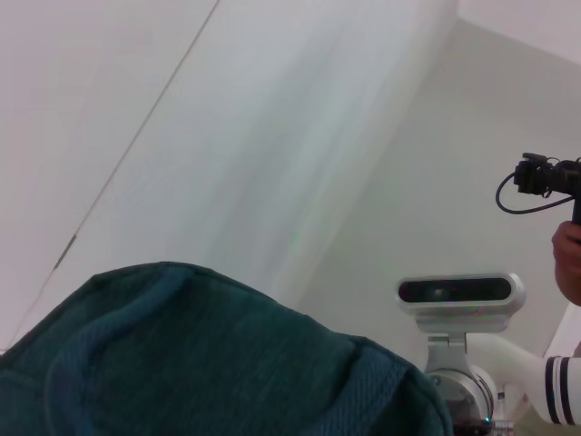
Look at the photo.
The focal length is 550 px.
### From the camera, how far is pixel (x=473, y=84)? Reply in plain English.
Pixel (x=473, y=84) sits about 1.76 m away.

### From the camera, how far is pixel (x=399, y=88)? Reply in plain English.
Pixel (x=399, y=88) sits about 1.55 m away.

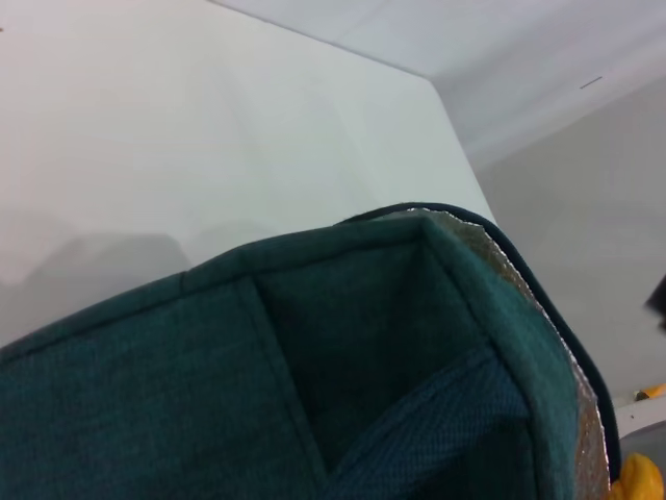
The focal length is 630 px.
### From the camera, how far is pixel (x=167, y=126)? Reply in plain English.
Pixel (x=167, y=126) sits about 0.40 m away.

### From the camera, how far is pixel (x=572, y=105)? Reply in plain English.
Pixel (x=572, y=105) sits about 1.34 m away.

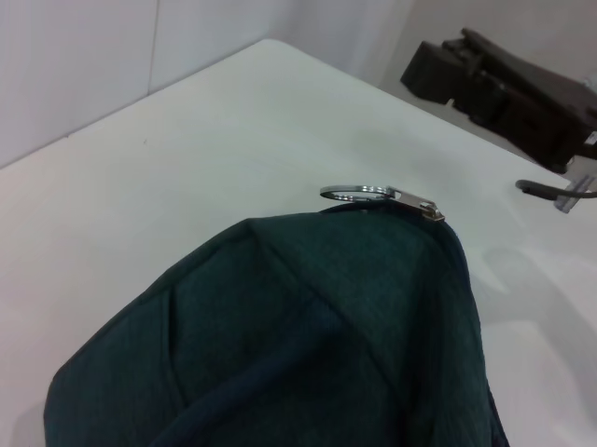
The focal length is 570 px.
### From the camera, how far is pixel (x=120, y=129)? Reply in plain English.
Pixel (x=120, y=129) sits about 0.53 m away.

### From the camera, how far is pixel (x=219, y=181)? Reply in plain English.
Pixel (x=219, y=181) sits about 0.52 m away.

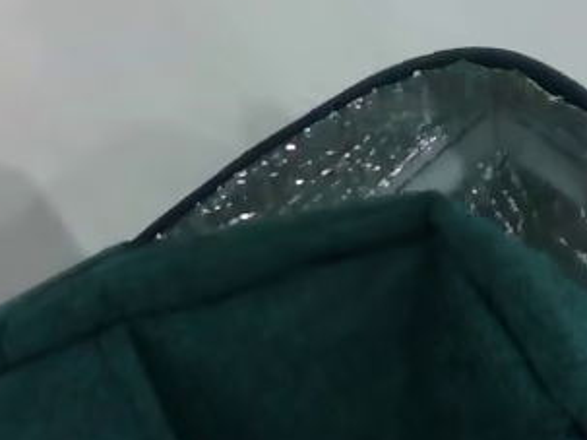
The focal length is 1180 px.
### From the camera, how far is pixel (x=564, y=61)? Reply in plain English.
Pixel (x=564, y=61) sits about 0.70 m away.

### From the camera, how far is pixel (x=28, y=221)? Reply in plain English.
Pixel (x=28, y=221) sits about 0.36 m away.

